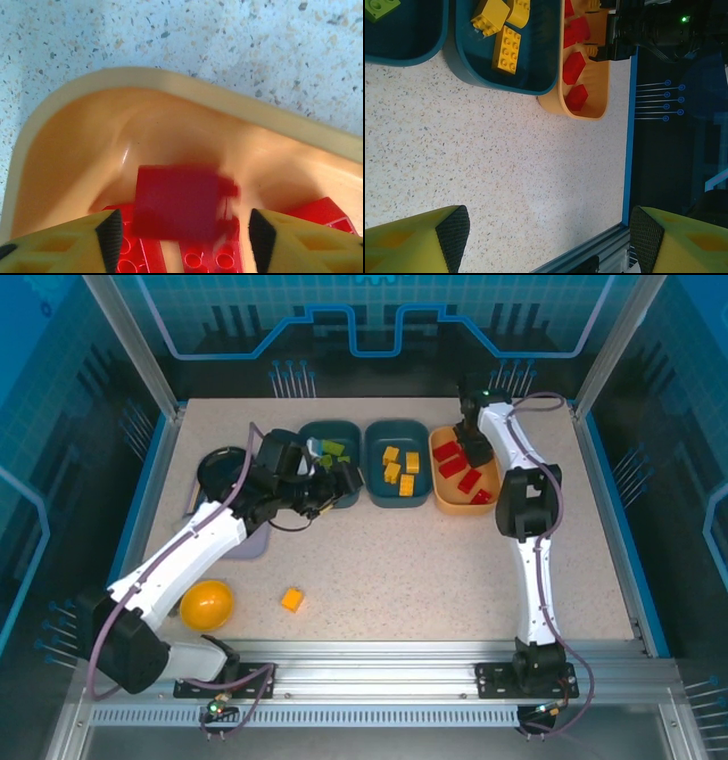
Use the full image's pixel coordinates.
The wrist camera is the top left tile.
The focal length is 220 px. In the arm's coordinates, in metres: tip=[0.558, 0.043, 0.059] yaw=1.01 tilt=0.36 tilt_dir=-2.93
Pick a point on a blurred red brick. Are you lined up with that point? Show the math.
Blurred red brick: pixel (178, 201)
Where the gripper would land: (191, 207)
Offset right in the image ≈ -0.006 m
Offset up in the image ≈ 0.002 m
Image right, in the arm's axes = (cos(yaw), sin(yaw)) = (cos(1.01), sin(1.01)) = (0.532, 0.847)
Image up, in the arm's axes = (-sin(yaw), cos(yaw)) = (-0.847, 0.532)
Move = offset right × image right + offset up × image up = -0.006 × (0.532, 0.847) + 0.002 × (-0.847, 0.532) = (-0.005, -0.004) m
Goal = tip + move = (0.558, 0.043) + (-0.005, -0.004) = (0.553, 0.039) m
Distance to move = √((-0.005)² + (-0.004)²) = 0.006 m
Lined up (within 0.02 m)? 0.006 < 0.02, so yes
